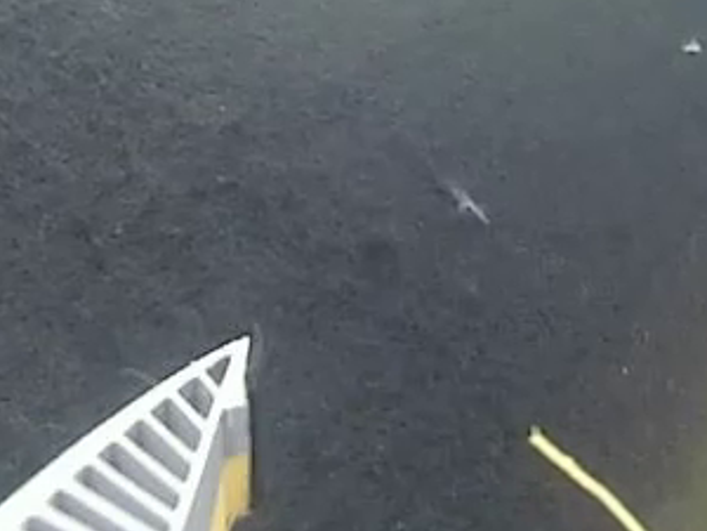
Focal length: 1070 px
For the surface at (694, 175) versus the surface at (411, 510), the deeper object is the surface at (694, 175).
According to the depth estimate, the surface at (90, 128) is 26.8 centimetres from the camera.
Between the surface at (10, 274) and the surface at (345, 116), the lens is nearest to the surface at (10, 274).
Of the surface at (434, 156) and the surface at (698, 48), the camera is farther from the surface at (698, 48).
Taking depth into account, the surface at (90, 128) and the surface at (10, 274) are 5.0 centimetres apart.
